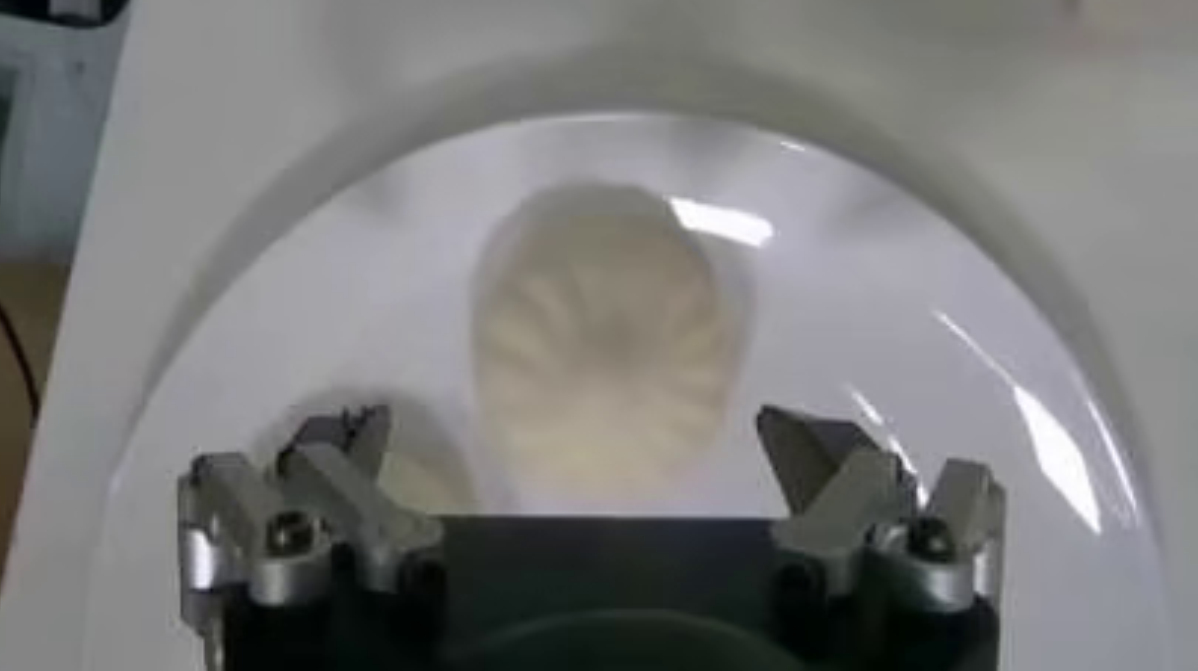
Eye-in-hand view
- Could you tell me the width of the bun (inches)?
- Around 3.4 inches, I'd say.
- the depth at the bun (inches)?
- Looks like 12.0 inches.
